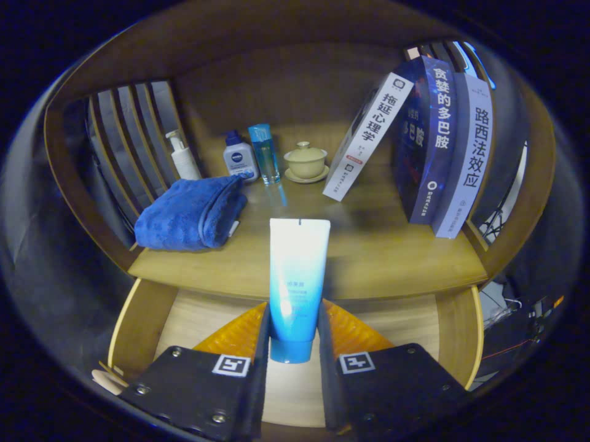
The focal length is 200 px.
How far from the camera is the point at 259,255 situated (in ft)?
0.815

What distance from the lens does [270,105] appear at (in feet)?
1.180

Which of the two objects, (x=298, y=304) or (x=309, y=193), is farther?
(x=309, y=193)

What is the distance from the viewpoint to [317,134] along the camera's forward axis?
40.0cm

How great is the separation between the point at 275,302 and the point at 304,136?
39.8cm

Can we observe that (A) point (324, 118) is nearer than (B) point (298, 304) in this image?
No

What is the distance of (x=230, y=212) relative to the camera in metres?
0.296

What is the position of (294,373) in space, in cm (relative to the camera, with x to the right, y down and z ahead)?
(0.0, 25.6, 21.1)

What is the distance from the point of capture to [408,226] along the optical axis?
0.825ft

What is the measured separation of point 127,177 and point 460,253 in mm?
810

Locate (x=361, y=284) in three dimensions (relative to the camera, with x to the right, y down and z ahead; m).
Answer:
(0.070, 0.076, 0.193)

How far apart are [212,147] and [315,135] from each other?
9.89 inches

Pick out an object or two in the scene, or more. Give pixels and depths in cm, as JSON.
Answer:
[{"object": "wooden countertop", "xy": [388, 258], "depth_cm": 21.6}, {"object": "pulled-open light wooden drawer", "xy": [142, 319], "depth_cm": 23.1}, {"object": "blue cap", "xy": [291, 351], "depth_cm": 10.6}]

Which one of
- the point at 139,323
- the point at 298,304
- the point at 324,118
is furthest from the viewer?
the point at 324,118

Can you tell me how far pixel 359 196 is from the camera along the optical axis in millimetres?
331

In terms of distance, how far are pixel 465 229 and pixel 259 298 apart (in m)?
0.295

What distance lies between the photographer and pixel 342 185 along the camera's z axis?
0.981 feet

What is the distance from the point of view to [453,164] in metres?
0.164
